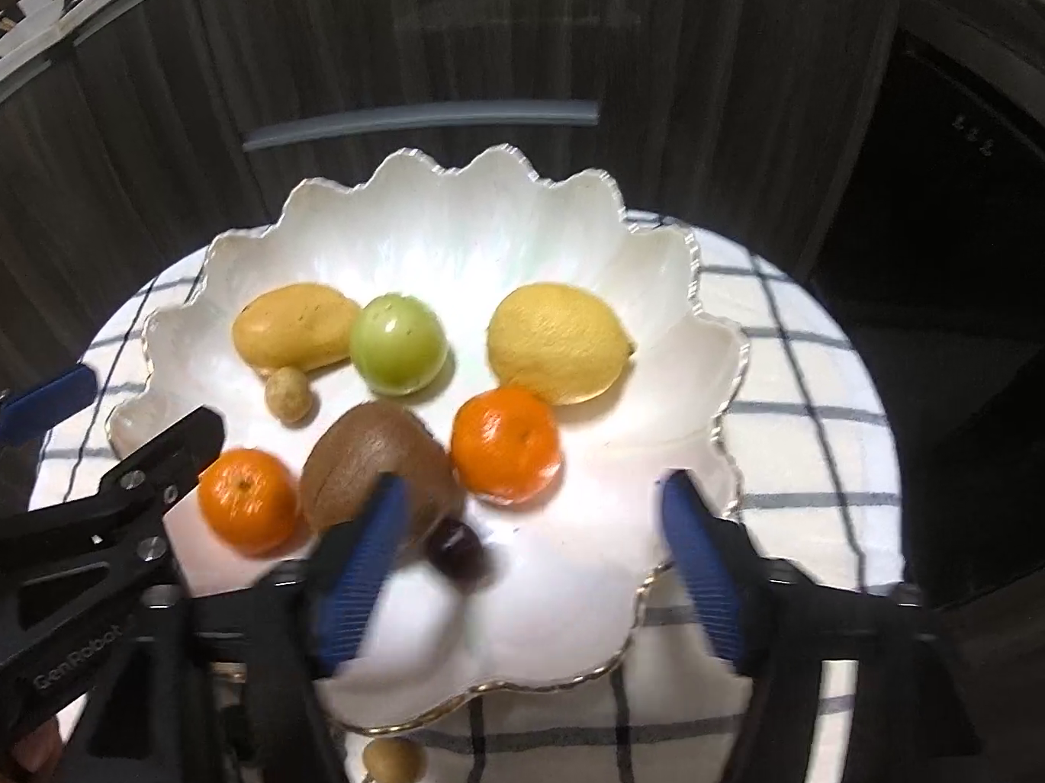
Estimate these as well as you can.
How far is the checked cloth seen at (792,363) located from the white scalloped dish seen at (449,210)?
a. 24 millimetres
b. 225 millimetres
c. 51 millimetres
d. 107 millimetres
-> b
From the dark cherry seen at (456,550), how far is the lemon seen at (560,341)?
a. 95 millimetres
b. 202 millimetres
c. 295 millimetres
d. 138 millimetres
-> a
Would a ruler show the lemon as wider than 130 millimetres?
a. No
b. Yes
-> a
